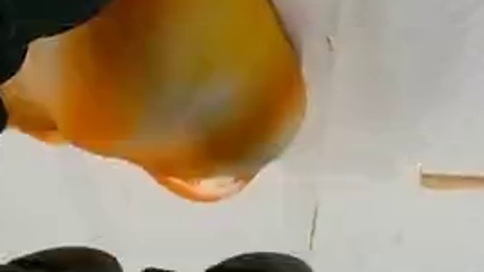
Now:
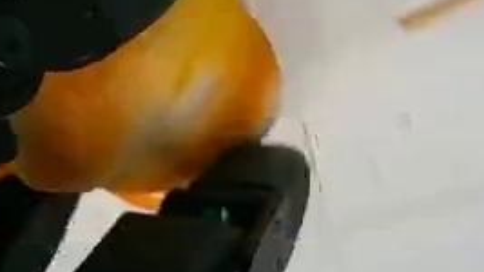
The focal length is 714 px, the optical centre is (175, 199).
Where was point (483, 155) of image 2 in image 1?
out of view
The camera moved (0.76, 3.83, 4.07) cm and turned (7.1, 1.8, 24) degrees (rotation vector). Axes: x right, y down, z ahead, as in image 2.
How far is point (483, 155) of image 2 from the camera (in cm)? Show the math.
Match in image 1: out of view, so can't triangulate
Estimated depth: about 23.9 cm
